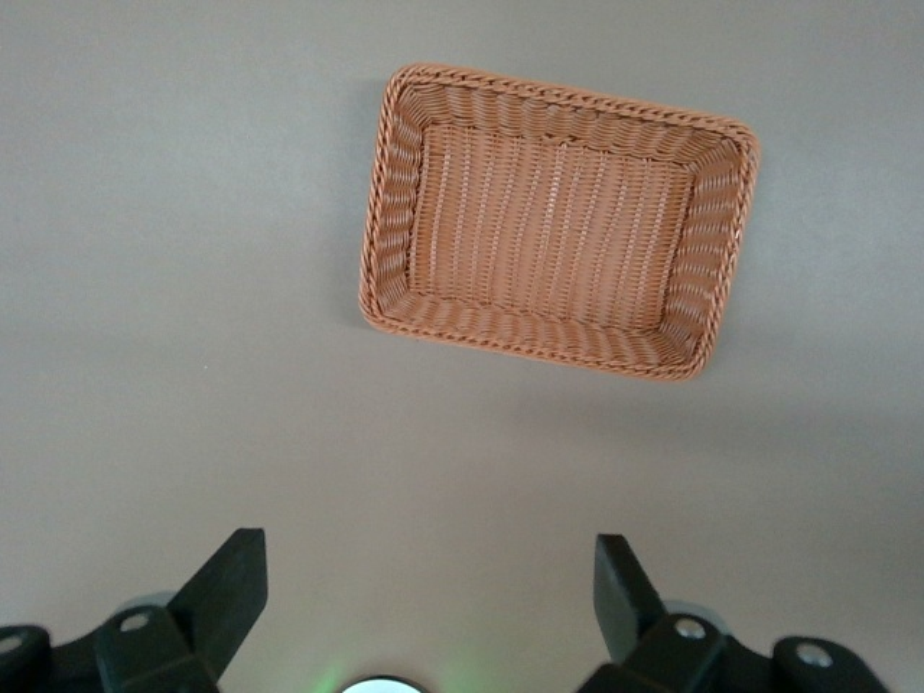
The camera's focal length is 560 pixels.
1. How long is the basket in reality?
Roughly 13.5 inches
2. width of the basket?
Roughly 9.6 inches
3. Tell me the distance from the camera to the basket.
Roughly 22.6 inches
